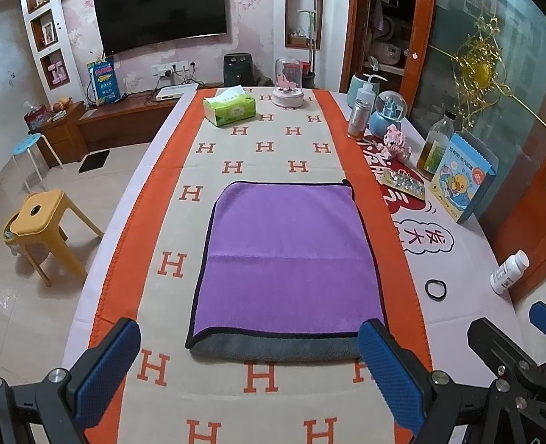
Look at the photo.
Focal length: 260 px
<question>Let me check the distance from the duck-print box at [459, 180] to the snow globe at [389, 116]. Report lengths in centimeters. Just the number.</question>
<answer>30.3</answer>
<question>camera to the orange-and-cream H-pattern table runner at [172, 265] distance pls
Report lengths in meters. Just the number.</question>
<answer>0.407</answer>
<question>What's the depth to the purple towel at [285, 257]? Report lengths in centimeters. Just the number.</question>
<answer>42.5</answer>
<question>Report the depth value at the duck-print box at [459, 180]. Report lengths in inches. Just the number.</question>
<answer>19.2</answer>
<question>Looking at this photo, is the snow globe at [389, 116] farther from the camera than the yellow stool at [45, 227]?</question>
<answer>no</answer>
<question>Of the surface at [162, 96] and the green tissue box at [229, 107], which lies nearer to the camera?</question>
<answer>green tissue box at [229, 107]</answer>
